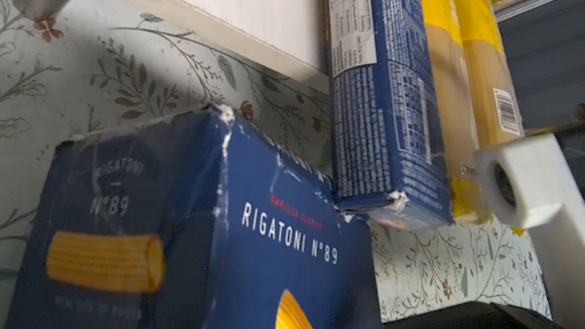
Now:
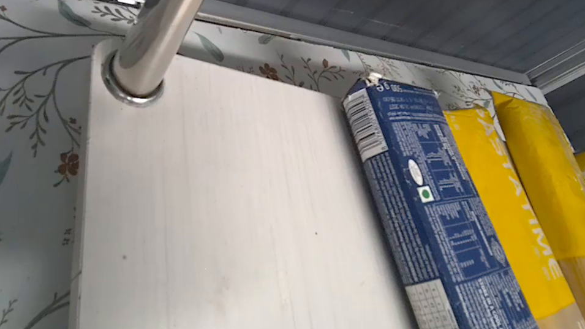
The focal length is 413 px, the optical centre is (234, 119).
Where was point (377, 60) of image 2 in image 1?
out of view
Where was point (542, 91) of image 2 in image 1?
hidden
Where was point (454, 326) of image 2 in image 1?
out of view
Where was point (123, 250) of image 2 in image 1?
out of view
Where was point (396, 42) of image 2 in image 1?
out of view
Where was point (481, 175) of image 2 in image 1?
out of view
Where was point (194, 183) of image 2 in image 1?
out of view
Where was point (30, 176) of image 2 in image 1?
out of view
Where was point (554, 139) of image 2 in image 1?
out of view
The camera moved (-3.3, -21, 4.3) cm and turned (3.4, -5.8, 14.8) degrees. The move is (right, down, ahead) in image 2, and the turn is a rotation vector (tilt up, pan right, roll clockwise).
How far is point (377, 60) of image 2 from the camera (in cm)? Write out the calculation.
Same point in image 1: out of view, so can't triangulate
Estimated depth ~ 46.7 cm
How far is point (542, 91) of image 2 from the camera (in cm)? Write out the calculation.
Same point in image 1: hidden, so can't triangulate
Estimated depth ~ 75.1 cm
